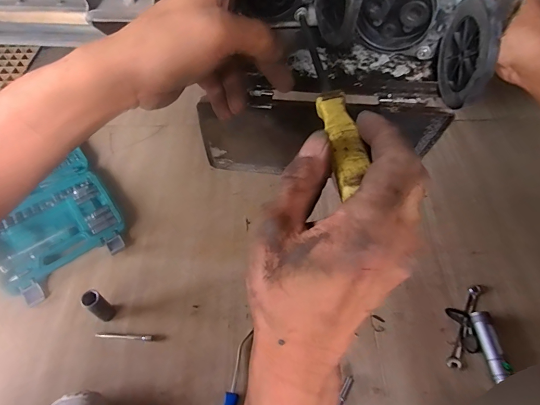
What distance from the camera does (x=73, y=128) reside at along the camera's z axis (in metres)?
0.234

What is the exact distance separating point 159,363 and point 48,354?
0.184 m

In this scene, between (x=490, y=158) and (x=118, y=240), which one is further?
(x=490, y=158)

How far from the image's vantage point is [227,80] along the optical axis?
266mm

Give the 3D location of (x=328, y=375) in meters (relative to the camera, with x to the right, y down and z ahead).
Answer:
(0.031, 0.093, 0.194)

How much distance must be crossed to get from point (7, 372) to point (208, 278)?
1.143 feet

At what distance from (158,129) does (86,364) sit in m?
0.541

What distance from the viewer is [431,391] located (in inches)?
21.07

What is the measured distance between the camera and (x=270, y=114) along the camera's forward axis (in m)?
0.347

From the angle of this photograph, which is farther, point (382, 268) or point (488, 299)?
point (488, 299)

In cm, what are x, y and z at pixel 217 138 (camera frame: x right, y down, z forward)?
(-5.9, -7.1, 38.9)

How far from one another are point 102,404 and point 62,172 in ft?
1.580

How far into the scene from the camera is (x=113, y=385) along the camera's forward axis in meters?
0.528

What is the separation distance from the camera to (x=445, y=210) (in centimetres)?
70.3

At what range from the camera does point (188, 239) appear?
2.248 ft

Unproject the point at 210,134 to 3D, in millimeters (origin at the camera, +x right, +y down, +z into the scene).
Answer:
(-66, -75, 379)

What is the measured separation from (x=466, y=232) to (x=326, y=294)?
2.001 feet

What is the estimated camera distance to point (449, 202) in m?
0.716

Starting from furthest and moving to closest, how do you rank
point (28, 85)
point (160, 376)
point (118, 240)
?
1. point (118, 240)
2. point (160, 376)
3. point (28, 85)

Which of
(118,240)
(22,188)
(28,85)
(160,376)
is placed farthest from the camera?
(118,240)

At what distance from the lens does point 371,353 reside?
1.848ft

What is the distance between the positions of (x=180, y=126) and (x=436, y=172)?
582 mm

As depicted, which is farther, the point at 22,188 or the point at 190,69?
the point at 22,188
